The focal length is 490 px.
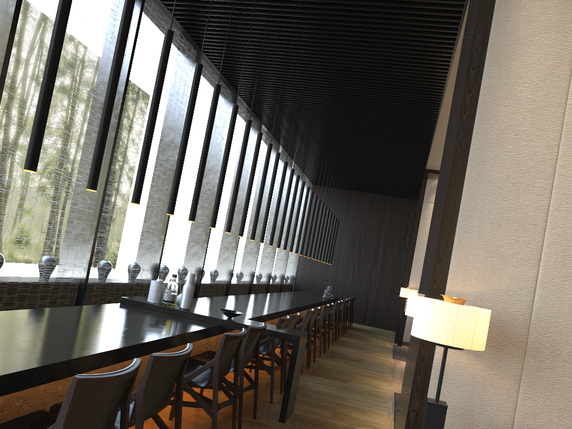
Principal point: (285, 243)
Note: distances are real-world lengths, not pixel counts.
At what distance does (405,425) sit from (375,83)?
4.94 meters

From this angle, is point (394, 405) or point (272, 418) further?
point (394, 405)

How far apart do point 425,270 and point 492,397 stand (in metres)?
1.09

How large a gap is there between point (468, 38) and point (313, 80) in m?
3.70

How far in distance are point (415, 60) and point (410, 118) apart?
2054 millimetres

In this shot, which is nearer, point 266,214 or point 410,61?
point 410,61

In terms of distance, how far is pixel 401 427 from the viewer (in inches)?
126

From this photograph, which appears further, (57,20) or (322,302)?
(322,302)

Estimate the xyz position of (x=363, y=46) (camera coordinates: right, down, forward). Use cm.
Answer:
(88, -224, 562)

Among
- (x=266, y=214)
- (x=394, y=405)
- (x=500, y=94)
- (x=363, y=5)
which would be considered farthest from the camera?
(x=266, y=214)

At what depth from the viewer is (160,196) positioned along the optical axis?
6.53 meters

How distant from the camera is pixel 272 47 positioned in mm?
6078

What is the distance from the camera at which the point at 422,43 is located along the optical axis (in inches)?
207

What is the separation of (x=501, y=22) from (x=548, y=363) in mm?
2013

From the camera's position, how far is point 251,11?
5279 millimetres

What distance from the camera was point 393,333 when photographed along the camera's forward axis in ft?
45.3

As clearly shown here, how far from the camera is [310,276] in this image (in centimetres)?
1514

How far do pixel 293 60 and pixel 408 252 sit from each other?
932cm

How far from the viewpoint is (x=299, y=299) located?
10.0m

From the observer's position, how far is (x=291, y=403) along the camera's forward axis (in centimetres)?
446

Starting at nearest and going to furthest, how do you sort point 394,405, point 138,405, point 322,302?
point 138,405 → point 394,405 → point 322,302

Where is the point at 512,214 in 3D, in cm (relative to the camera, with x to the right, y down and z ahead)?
(131, -17, 286)

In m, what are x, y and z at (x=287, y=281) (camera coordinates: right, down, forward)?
(0.04, 1.14, 14.82)
